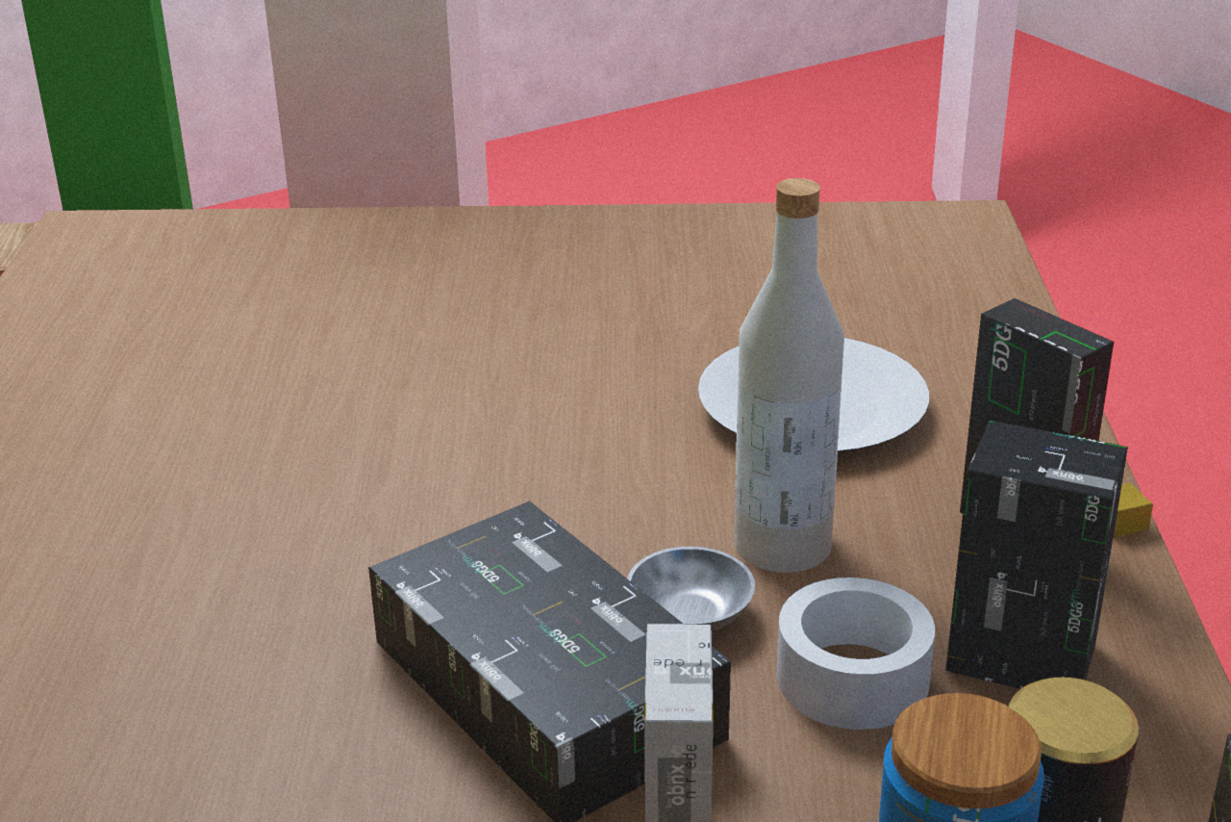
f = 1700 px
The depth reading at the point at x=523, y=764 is 108.5 centimetres.
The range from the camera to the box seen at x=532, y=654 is 111.2 centimetres.
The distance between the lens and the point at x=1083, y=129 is 390.5 centimetres.
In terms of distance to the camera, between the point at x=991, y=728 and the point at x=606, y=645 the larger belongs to the point at x=606, y=645.
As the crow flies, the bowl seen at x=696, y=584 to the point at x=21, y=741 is 48.7 centimetres.
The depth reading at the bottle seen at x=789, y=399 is 122.0 centimetres.
